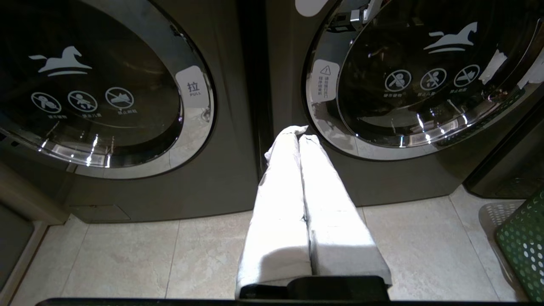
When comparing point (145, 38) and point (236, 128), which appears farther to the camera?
point (236, 128)

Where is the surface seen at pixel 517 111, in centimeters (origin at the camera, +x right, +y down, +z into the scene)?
(61.6, -10.8, 68.9)

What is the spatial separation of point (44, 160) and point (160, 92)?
37.2cm

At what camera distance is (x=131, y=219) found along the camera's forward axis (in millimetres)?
977

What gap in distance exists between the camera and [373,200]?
98.1cm

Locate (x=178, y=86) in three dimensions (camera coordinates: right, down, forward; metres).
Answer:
(-0.181, -0.135, 0.558)

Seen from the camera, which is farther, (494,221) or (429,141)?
(494,221)

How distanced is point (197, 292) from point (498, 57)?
97.9 centimetres

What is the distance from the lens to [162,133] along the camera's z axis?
0.672m

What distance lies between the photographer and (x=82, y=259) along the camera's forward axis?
953mm

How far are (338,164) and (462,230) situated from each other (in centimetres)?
54.4

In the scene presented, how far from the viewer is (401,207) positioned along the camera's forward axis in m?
1.012

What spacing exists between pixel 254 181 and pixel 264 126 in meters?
0.208

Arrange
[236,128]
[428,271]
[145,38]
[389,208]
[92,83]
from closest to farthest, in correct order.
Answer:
[145,38] → [92,83] → [236,128] → [428,271] → [389,208]

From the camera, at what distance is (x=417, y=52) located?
53.7cm

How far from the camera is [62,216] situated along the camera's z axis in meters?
0.987

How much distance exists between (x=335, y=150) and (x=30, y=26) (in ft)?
2.157

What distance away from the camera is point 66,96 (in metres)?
0.564

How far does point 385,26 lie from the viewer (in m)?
0.489

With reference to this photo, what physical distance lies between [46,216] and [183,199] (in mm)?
497

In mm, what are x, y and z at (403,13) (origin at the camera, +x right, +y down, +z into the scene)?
(227, -239, 473)

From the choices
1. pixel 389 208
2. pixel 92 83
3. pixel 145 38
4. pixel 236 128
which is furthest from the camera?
pixel 389 208

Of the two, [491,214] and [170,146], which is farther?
[491,214]
